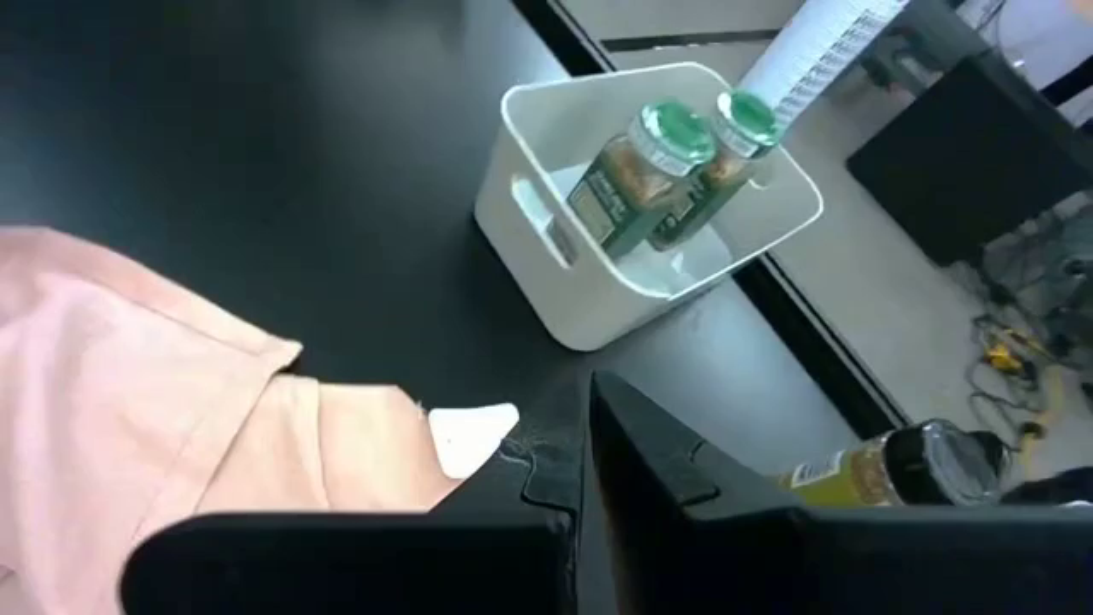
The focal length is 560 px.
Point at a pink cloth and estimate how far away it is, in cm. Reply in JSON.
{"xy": [157, 429], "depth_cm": 21.0}
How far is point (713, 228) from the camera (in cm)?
42.6
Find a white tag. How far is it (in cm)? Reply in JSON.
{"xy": [468, 429], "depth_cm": 27.4}
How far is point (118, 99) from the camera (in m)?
0.29
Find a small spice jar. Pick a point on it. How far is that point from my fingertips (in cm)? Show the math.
Where the fingertips would meet: pixel (597, 396), depth ≈ 10.9 cm
Small spice jar: pixel (632, 181), depth ≈ 29.4 cm
Forward = object depth - fingertip depth = 29.4 - 10.9 = 18.5 cm
Right of the fingertips ≈ 3.7 cm
Down from the fingertips ≈ -8.2 cm
Total distance = √(forward² + right² + down²) = √(18.5² + 3.7² + (-8.2)²) = 20.6 cm
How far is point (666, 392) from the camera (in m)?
0.34
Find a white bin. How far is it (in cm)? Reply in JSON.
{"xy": [598, 298], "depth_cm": 27.7}
